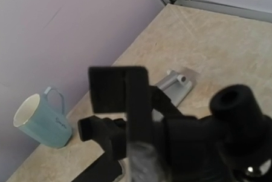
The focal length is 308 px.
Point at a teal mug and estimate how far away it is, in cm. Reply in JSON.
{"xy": [41, 120], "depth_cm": 59.7}
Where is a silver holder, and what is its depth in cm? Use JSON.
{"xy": [176, 86], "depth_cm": 53.1}
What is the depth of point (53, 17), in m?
0.715
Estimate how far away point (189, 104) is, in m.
0.494
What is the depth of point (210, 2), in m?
0.681
